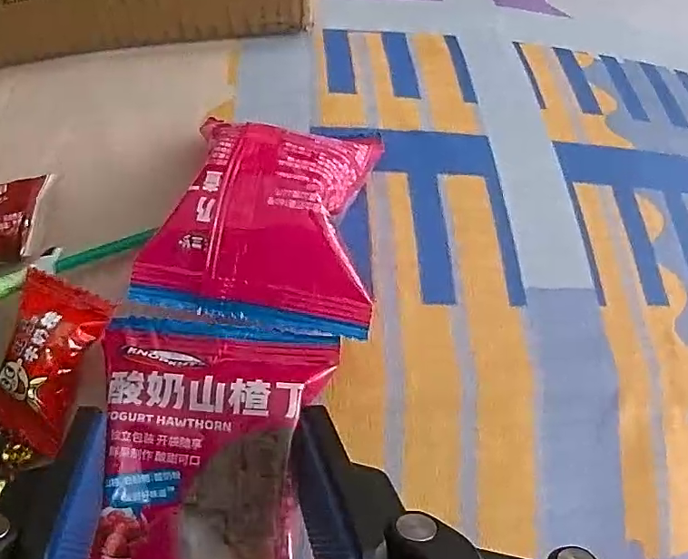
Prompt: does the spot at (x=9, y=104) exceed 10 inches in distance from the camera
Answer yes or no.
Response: No.

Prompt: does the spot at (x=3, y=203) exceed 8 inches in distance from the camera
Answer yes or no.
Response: No.

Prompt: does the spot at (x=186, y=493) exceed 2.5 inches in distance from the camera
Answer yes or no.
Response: Yes.

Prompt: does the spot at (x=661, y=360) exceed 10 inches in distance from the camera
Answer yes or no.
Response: No.

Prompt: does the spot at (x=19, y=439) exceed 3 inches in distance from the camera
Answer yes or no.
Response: Yes.

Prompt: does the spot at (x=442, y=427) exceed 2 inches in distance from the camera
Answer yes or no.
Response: Yes.

